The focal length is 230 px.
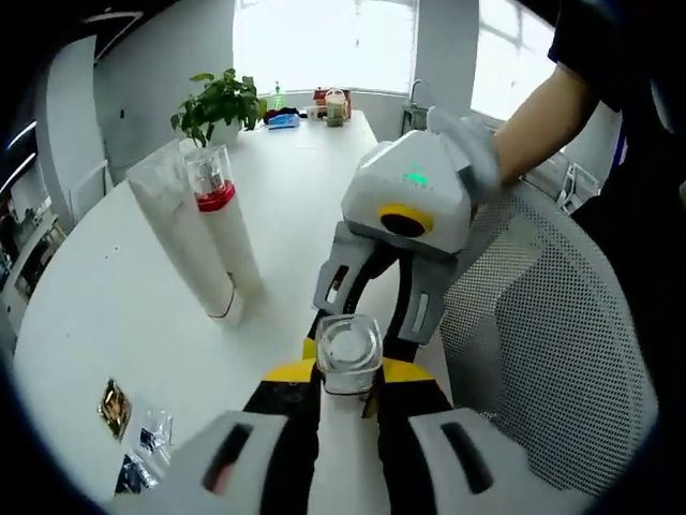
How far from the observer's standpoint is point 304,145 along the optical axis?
68.8 cm

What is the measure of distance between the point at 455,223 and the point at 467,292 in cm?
18.8

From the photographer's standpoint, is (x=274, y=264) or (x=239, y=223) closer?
(x=239, y=223)

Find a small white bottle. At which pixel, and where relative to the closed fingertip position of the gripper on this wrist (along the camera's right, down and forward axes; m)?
(348, 352), offset (0.003, -0.009, -0.032)

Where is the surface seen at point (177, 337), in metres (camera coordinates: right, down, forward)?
(-0.197, 0.093, 0.196)

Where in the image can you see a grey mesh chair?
(548, 323)

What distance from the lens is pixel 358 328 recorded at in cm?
10.5

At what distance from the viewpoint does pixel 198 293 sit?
16.0 cm

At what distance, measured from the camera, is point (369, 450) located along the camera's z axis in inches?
5.41

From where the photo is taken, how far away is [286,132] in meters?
0.857

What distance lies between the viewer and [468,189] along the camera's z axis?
10.4 centimetres

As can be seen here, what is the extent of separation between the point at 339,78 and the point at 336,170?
1947 mm

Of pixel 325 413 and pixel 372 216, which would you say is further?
pixel 325 413

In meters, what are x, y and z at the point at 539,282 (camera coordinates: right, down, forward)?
(0.196, 0.026, 0.167)

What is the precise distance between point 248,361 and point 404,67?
8.279 ft

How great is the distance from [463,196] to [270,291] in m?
0.229

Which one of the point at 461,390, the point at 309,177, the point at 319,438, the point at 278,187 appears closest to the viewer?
the point at 319,438

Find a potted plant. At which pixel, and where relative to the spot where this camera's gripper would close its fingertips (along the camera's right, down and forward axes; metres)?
(219,102), offset (-0.447, -0.593, 0.436)

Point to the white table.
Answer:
[95,323]

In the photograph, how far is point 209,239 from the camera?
16.7 centimetres

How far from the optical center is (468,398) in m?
0.224
